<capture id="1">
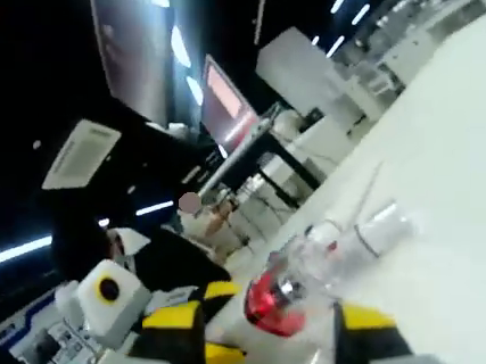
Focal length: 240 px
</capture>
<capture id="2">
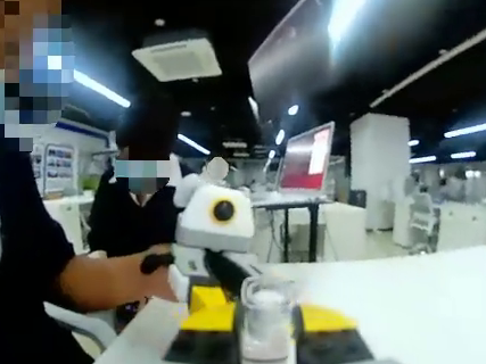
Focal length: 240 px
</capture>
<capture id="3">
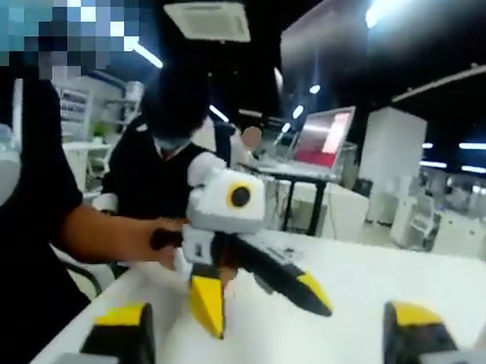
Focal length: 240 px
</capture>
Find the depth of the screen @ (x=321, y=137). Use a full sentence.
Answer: The distance from the camera to the screen @ (x=321, y=137) is 88cm.
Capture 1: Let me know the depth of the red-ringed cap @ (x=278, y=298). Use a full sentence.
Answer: The picture puts the red-ringed cap @ (x=278, y=298) at a depth of 11cm.
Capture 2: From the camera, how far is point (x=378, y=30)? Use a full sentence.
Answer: Along the camera's viewing axis, point (x=378, y=30) is 203cm out.
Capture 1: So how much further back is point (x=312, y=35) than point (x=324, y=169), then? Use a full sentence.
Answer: Point (x=312, y=35) is farther from the camera than point (x=324, y=169) by 302cm.
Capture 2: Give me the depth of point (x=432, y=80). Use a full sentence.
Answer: Point (x=432, y=80) sits 267cm from the camera.
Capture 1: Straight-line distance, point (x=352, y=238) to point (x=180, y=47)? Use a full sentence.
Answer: The straight-line distance between point (x=352, y=238) and point (x=180, y=47) is 305cm.
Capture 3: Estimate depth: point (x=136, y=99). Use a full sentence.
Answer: The distance between the lens and point (x=136, y=99) is 528cm.
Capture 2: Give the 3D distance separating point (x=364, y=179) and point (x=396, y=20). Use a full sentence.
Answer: Going straight from point (x=364, y=179) to point (x=396, y=20) covers 341cm.
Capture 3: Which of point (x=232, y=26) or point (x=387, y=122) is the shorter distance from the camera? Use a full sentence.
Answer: The nearer to the camera, of point (x=232, y=26) and point (x=387, y=122), is point (x=232, y=26).
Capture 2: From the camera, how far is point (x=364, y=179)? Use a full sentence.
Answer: The distance from the camera to point (x=364, y=179) is 450cm.
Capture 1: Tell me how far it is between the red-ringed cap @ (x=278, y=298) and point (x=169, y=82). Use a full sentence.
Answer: The red-ringed cap @ (x=278, y=298) and point (x=169, y=82) sit about 78cm from each other.
